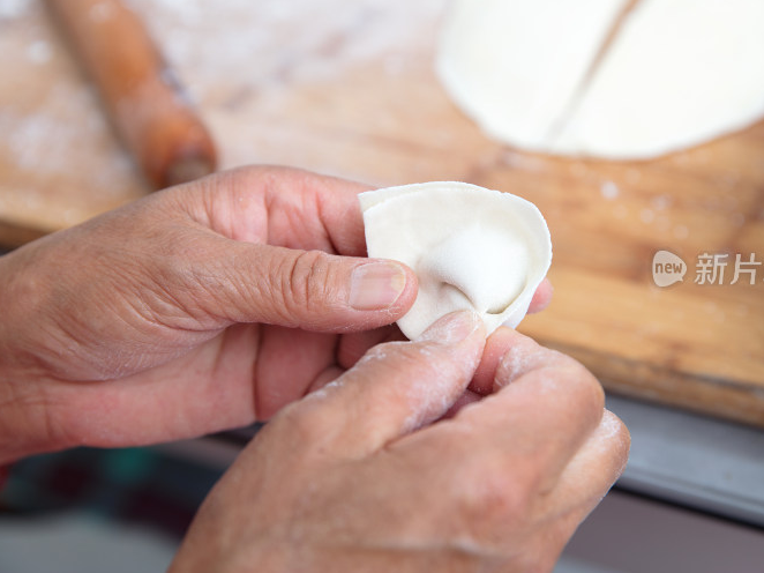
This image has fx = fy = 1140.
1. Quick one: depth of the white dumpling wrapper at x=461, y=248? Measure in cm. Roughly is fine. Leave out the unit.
34
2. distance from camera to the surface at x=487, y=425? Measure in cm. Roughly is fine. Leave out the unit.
28
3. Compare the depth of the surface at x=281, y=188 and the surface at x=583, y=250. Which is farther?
surface at x=583, y=250
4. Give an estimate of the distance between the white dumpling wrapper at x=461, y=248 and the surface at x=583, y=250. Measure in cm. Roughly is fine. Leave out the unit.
12
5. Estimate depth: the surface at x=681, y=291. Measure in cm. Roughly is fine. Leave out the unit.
43
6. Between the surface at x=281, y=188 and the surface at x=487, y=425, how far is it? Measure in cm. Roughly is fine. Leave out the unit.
13
